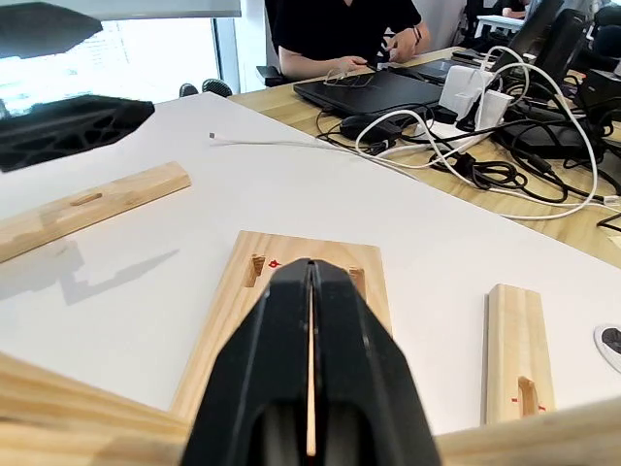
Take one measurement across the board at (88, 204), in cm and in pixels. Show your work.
Actual size ~ 3.8 cm
Edges: (83, 191), (96, 223)
Apparent size = sqrt((96 - 83)**2 + (223 - 191)**2) = 35 px
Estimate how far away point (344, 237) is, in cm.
32.2
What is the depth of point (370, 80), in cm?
74.8
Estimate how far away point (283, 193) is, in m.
0.374
